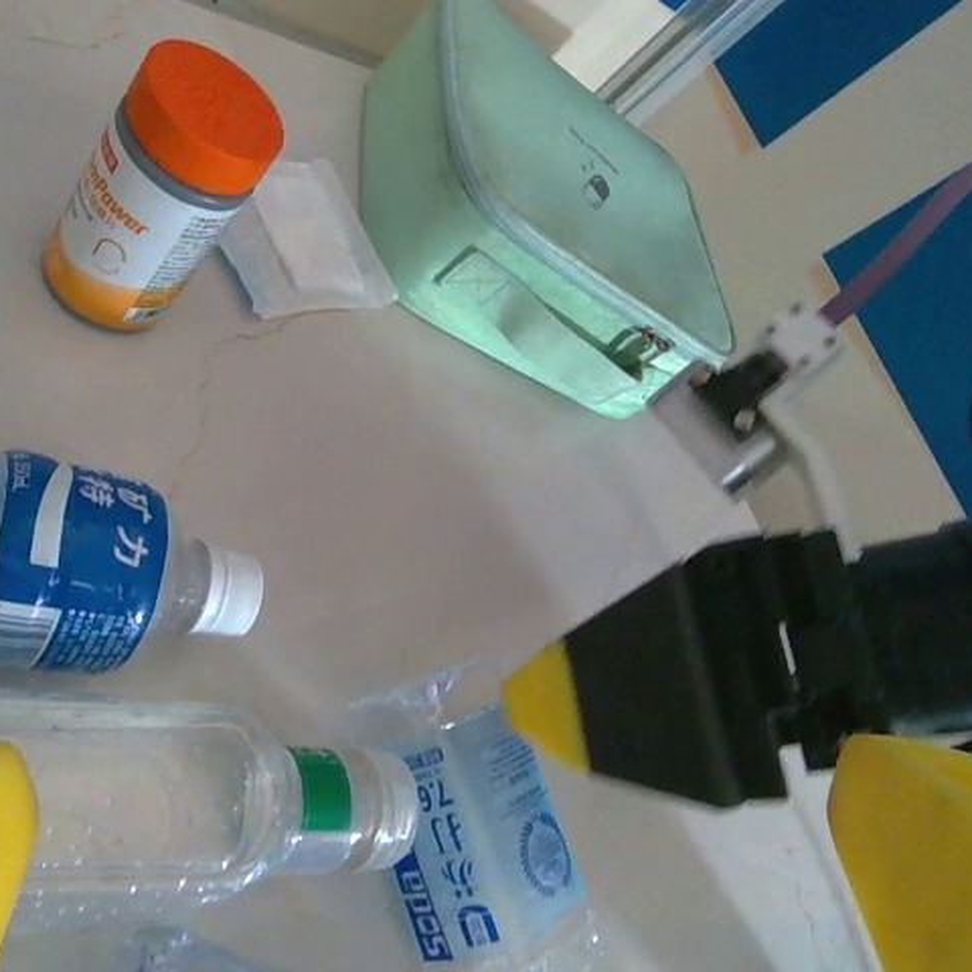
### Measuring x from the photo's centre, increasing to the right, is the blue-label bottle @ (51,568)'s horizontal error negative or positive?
Negative

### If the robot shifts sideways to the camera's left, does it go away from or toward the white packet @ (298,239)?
Toward

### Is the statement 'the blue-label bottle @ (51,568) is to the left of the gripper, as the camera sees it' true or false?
True

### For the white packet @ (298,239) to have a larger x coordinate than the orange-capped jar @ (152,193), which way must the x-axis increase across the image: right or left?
Right

